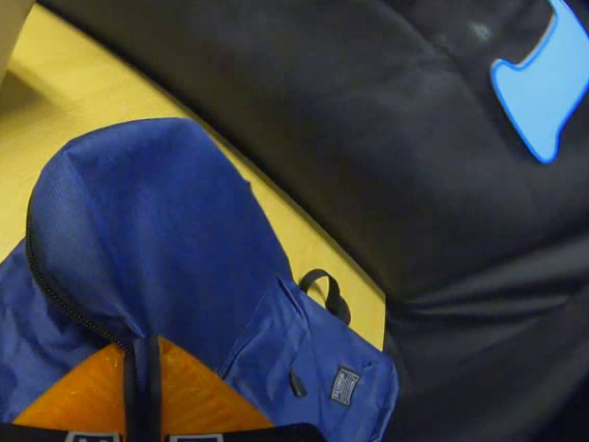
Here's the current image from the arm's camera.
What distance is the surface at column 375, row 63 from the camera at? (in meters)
0.334

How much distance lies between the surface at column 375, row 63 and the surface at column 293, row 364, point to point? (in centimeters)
35.6

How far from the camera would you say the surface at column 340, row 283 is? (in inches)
18.6

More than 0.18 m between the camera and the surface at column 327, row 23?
yes

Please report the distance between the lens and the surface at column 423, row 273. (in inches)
20.5

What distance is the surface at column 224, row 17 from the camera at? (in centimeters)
32.0

